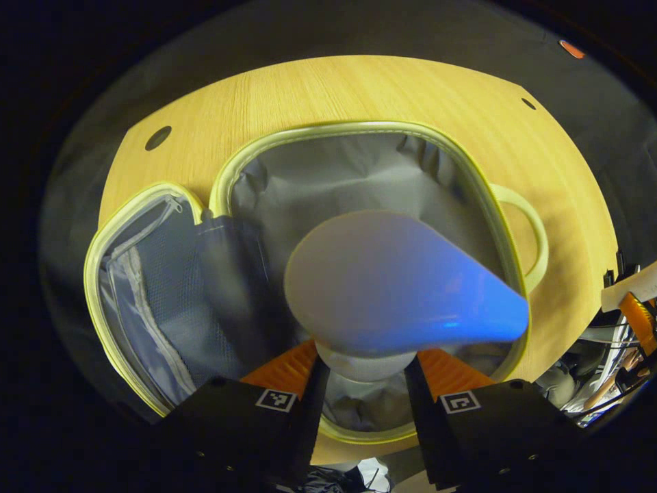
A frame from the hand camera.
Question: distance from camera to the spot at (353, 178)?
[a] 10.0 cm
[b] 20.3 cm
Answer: [b] 20.3 cm

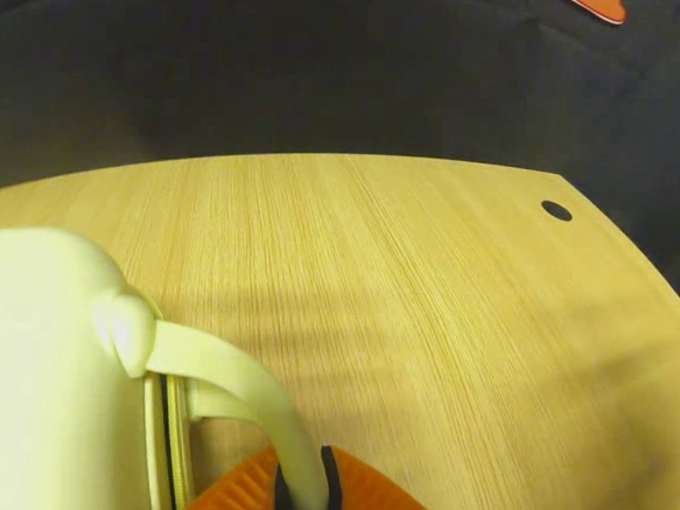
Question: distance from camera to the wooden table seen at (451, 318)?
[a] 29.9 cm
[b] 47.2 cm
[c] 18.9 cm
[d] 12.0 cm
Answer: [a] 29.9 cm

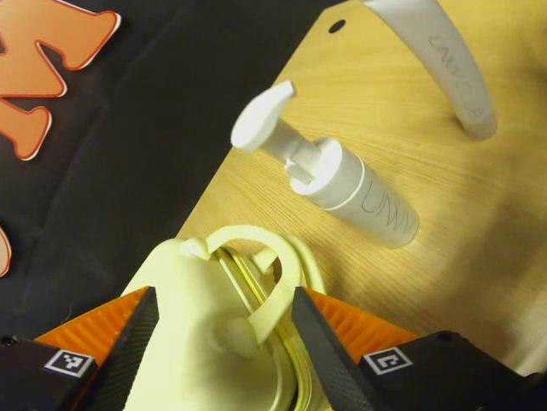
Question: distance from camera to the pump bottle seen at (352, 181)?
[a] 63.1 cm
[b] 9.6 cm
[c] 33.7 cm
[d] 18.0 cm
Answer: [d] 18.0 cm

